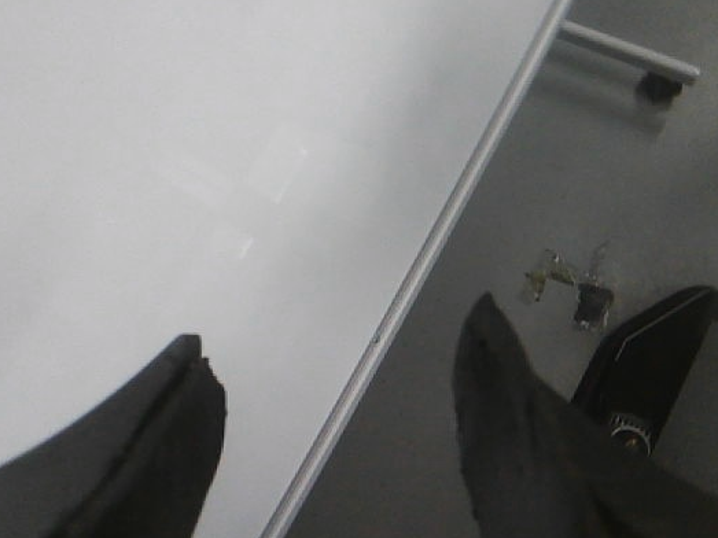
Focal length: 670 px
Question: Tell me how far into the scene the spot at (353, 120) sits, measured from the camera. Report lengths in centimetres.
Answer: 37.9

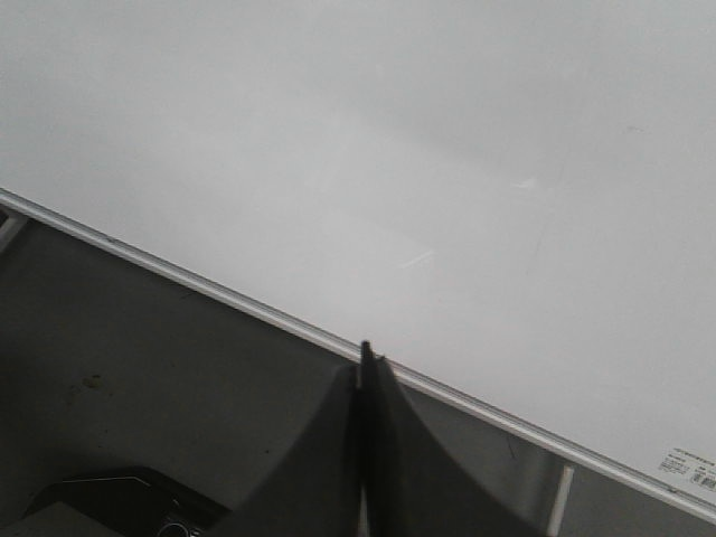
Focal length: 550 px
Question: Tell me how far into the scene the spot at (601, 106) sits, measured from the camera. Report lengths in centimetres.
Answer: 31.9

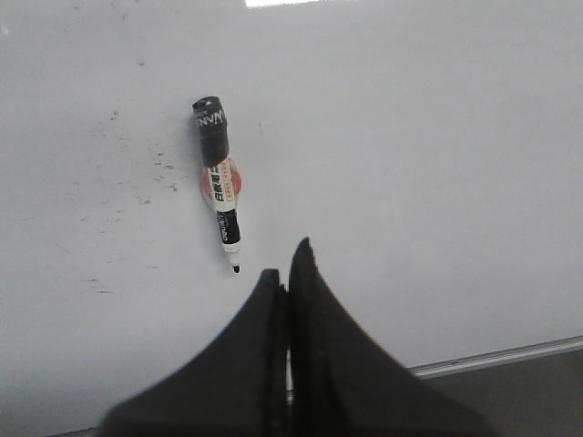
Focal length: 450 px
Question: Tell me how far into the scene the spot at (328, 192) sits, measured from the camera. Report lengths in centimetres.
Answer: 36.1

